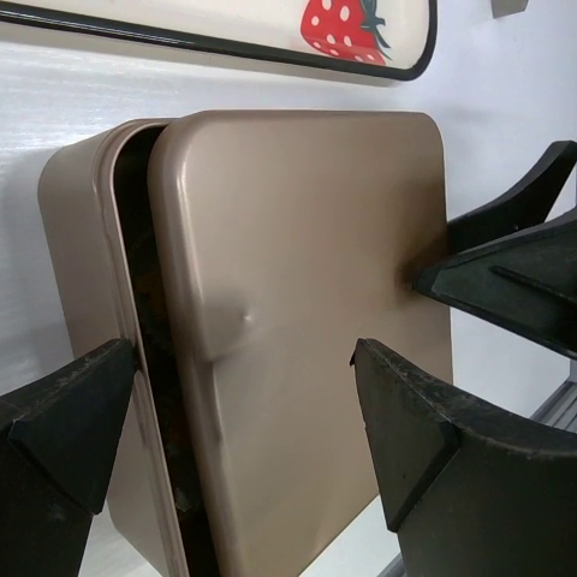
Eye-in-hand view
Relative to the end effector, the lid located at (293,337) falls on the right.
The fingertips would draw even with the lid located at (293,337) after a forward move of 0.6 inches.
The separation between the fingertips and the tin located at (72,227) measures 2.7 inches.
